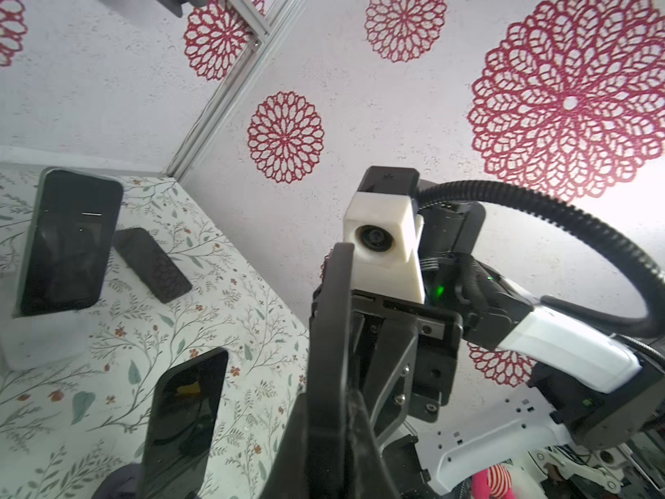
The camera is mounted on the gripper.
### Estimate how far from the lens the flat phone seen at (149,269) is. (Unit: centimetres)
Roughly 47.6 cm.

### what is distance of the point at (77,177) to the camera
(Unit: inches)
Roughly 10.8 in.

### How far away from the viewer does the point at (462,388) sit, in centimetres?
Roughly 73.3 cm.

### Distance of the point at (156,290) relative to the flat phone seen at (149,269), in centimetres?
Roughly 4.1 cm.

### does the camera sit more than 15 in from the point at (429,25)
Yes.

